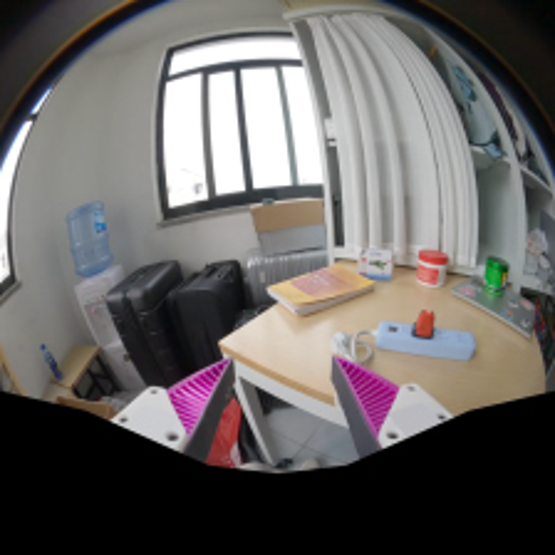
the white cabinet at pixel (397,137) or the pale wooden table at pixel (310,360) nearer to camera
The pale wooden table is closer.
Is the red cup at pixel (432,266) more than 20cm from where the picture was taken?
yes
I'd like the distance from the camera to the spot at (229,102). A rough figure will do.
Roughly 110cm from the viewpoint.
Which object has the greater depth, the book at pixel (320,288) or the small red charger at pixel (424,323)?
The farther one is the book.
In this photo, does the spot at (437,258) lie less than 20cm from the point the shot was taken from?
no
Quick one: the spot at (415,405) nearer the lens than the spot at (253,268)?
yes
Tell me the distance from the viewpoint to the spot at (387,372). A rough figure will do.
Roughly 27cm from the viewpoint.
